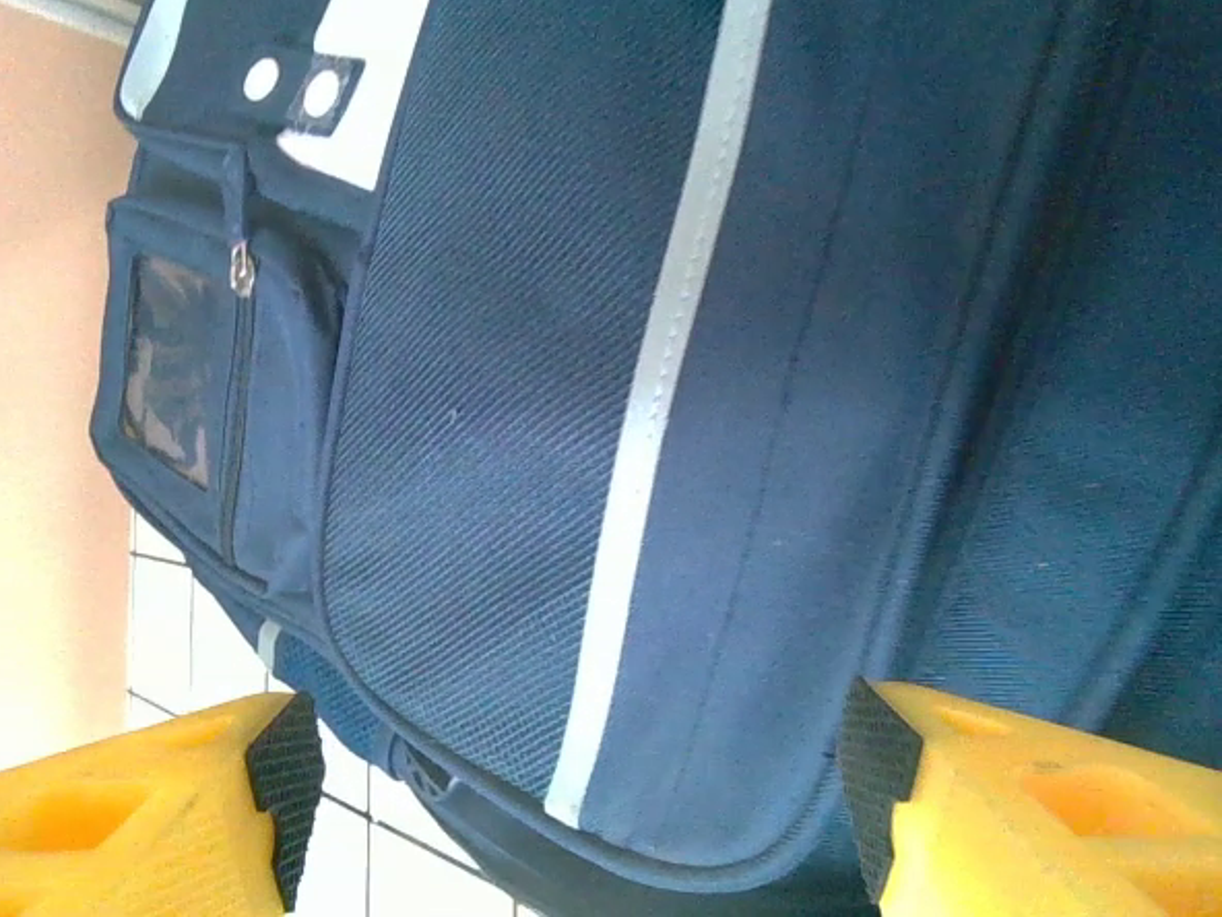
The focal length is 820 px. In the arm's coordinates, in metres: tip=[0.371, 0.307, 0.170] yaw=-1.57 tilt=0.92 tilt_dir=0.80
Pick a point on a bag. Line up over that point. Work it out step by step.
Bag: at (775, 360)
Spot straight below the gripper: (870, 649)
Gap right in the image ≈ -0.008 m
Gap up in the image ≈ 0.053 m
Image right, in the arm's axes = (cos(yaw), sin(yaw)) = (cos(-1.57), sin(-1.57)) = (0.001, -1.000)
Image up, in the arm's axes = (-sin(yaw), cos(yaw)) = (1.000, 0.001)
Move = gap right × image right + gap up × image up = -0.008 × (0.001, -1.000) + 0.053 × (1.000, 0.001) = (0.053, 0.008) m
Target = tip + move = (0.371, 0.307) + (0.053, 0.008) = (0.424, 0.315) m
Length of the move = √(0.053² + 0.008²) = 0.054 m
Lined up to begin with (within 0.02 m)? 0.054 ≥ 0.02, so no
